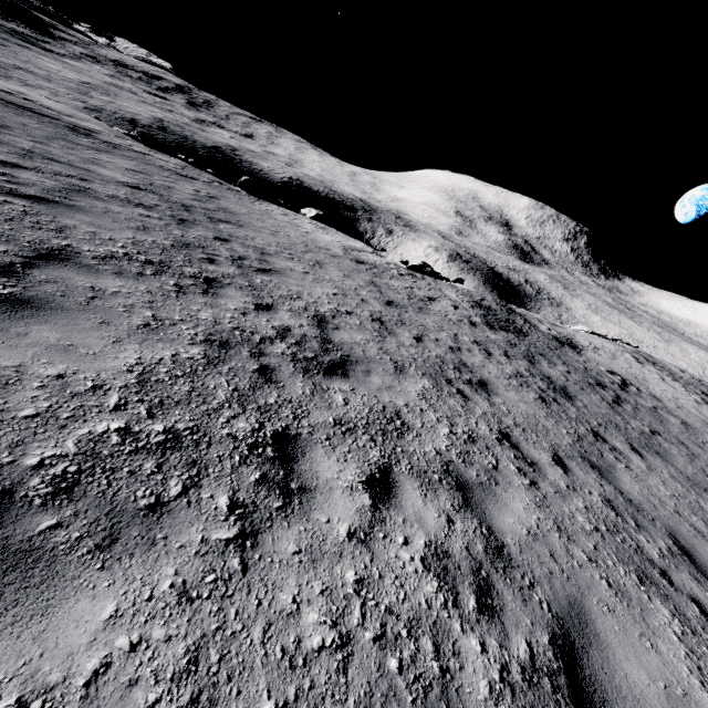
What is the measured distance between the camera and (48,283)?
13.0 ft

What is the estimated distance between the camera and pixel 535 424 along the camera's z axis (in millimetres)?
7234

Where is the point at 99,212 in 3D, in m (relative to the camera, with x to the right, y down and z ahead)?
(-4.88, -2.70, 6.78)

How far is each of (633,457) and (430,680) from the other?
8.34 meters

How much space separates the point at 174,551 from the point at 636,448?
410 inches

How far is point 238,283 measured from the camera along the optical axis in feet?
22.7

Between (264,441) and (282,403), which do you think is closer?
(264,441)

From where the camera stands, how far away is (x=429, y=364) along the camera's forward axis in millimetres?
7664

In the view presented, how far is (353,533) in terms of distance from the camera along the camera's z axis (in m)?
2.84

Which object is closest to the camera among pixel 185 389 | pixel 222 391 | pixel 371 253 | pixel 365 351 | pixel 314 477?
pixel 314 477

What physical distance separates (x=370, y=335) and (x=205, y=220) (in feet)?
21.2

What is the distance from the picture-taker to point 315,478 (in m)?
3.21

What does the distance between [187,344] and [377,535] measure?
2.99 m

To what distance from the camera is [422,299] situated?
13602mm

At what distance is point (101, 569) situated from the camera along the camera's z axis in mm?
1901

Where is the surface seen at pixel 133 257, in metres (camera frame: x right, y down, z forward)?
(-3.54, -1.55, 5.68)

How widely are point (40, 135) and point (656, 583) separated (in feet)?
56.0

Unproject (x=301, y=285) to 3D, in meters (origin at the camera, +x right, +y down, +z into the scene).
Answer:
(-1.28, -1.66, 8.66)

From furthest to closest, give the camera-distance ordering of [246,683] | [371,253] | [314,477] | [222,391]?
[371,253] → [222,391] → [314,477] → [246,683]

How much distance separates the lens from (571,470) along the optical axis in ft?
19.5

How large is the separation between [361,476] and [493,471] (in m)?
2.20

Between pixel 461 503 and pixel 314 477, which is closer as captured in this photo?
pixel 314 477

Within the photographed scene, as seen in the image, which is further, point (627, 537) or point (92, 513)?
point (627, 537)
